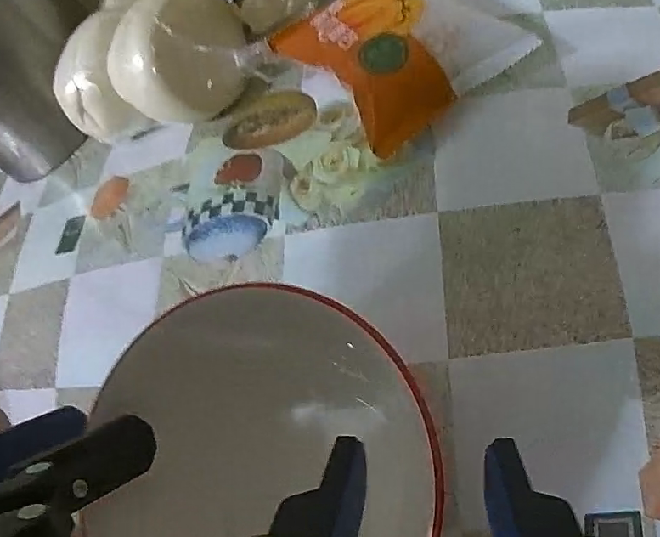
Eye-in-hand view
**Please report the distance between the lens and the orange snack packet at pixel (x=394, y=64). Report lengths in inches. Leave out the unit.**
8.1

**So how far away from us is the point at (x=239, y=301) in this picture? Report lengths in inches. Leave out the unit.**
5.9

**camera to the point at (x=416, y=141) distance pls
Report lengths in inches. Leave out the unit.**
8.9

**the camera and the point at (x=264, y=37) less than 20 in apart?**
yes

